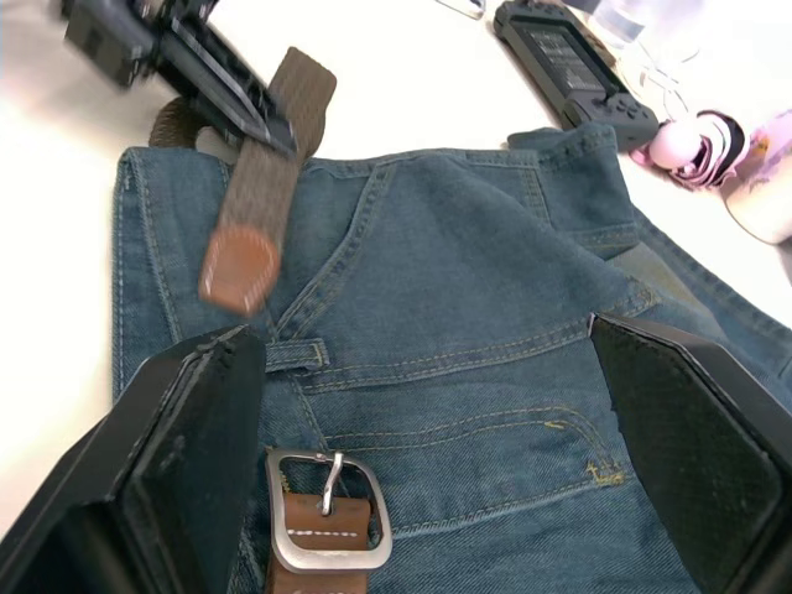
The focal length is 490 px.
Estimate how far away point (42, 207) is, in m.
0.207
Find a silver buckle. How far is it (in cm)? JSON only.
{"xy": [298, 559], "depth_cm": 13.7}
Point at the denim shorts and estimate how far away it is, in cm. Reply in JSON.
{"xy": [447, 275], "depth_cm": 25.3}
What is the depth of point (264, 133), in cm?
22.2
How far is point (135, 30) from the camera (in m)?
0.188
